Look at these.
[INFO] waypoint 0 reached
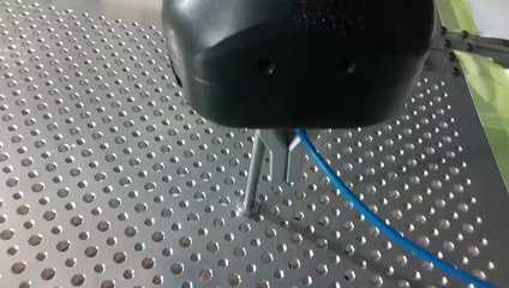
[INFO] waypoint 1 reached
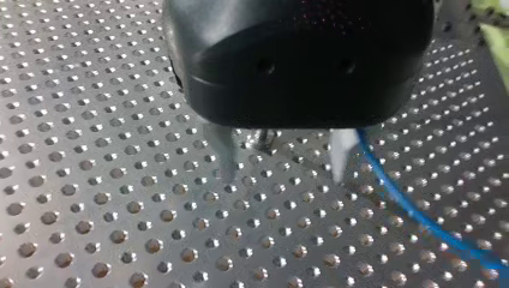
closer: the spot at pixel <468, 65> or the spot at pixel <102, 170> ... the spot at pixel <102, 170>
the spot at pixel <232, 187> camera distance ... 236 millimetres
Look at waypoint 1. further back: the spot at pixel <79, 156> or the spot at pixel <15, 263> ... the spot at pixel <79, 156>
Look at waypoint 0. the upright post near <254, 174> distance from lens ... 251 millimetres
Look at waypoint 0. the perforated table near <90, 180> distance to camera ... 288 millimetres
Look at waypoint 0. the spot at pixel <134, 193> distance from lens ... 288 millimetres
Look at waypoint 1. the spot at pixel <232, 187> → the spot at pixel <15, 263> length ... 123 millimetres
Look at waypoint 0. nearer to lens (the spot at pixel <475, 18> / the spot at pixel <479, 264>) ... the spot at pixel <479, 264>
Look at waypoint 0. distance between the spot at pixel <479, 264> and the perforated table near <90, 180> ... 309 millimetres
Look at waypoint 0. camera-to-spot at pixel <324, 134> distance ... 348 millimetres
